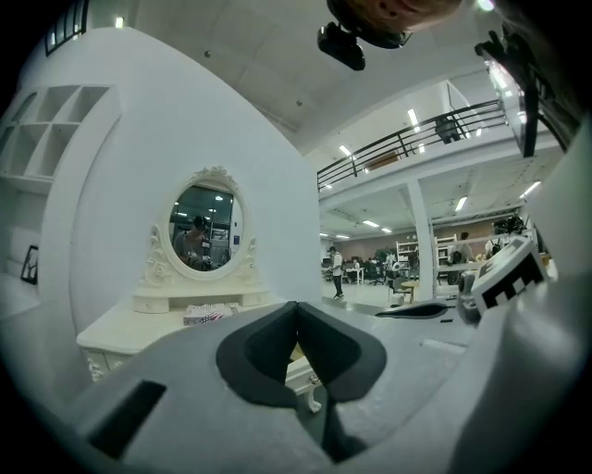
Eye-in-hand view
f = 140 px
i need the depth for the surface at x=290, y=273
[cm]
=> Roughly 111.1 cm.
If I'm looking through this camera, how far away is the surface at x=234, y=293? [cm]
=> 68.1 cm from the camera.
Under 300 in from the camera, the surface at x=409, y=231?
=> yes
